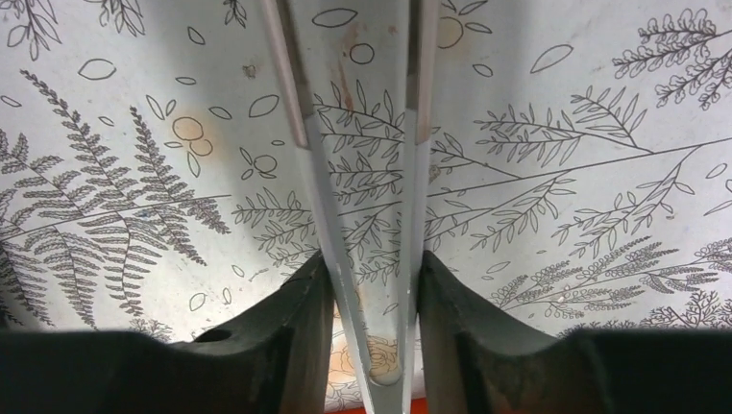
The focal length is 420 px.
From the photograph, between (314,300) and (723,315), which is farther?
(723,315)

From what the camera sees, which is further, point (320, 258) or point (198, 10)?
point (320, 258)

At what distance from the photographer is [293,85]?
0.115 metres

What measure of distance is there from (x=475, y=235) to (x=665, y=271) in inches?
3.03

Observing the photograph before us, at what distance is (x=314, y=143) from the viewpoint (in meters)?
0.126

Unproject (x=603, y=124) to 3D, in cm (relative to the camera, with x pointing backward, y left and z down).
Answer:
(-12.0, -7.0, -2.4)

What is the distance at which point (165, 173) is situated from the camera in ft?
0.438

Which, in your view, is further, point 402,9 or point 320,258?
point 320,258

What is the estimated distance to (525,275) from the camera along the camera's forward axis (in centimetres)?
15.5

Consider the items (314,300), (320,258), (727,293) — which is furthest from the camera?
(727,293)

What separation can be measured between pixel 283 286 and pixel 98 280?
0.330 feet

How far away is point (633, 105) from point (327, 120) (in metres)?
0.088

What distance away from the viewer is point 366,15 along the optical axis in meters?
0.105

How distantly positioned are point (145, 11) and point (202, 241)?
0.076 m

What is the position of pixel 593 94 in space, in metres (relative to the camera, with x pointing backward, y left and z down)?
(-0.115, -0.064, -0.032)

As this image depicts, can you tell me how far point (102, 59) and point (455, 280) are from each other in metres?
0.111

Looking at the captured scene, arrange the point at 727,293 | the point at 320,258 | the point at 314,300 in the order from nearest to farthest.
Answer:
the point at 314,300 → the point at 320,258 → the point at 727,293

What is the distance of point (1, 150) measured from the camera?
0.427 ft

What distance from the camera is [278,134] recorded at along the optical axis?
12.5cm

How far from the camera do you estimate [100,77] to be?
116mm

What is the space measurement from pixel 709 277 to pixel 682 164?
0.191 feet

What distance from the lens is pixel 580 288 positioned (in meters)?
0.158

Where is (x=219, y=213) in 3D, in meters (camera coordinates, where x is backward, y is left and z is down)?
(-0.142, 0.049, 0.002)
